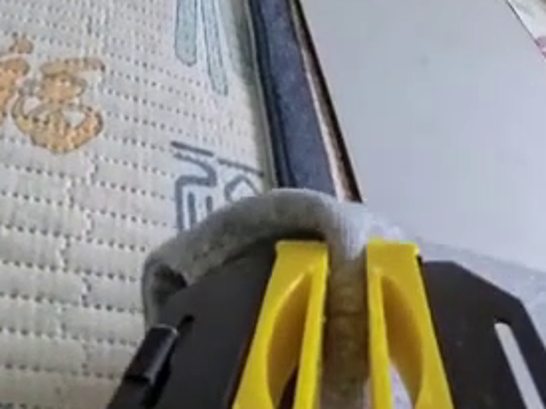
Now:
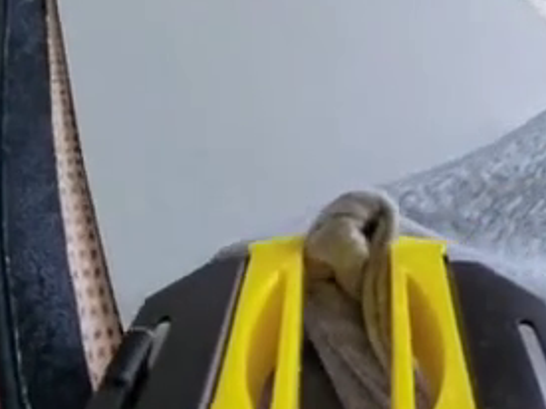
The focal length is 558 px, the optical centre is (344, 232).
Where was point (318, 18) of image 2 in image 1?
[500, 139]
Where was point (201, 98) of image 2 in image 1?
[439, 187]
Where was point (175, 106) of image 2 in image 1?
[423, 188]
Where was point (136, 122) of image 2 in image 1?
[398, 193]
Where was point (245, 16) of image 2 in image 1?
[453, 118]
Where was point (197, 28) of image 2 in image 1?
[424, 117]
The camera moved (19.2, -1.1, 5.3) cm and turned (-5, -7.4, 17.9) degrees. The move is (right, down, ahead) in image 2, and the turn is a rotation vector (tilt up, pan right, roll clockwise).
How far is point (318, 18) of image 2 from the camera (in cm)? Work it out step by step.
Same point in image 1: (500, 139)
Lens distortion: too large to triangulate
Estimated depth ≈ 43.3 cm
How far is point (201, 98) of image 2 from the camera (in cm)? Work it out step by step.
Same point in image 1: (439, 187)
Lens distortion: too large to triangulate
Estimated depth ≈ 34.0 cm
